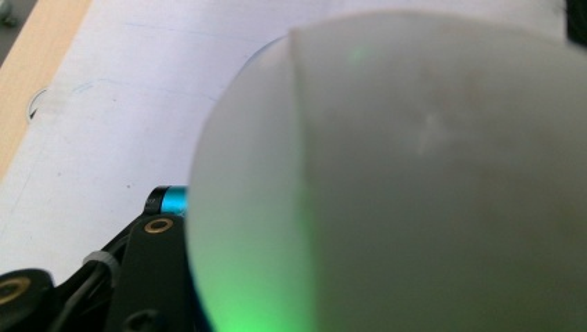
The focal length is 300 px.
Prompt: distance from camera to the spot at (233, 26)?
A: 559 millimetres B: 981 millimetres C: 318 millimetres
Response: C

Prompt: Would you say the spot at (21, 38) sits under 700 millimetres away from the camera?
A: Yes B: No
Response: A

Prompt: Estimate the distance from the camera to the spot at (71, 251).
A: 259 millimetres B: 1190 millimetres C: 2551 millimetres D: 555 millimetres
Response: A

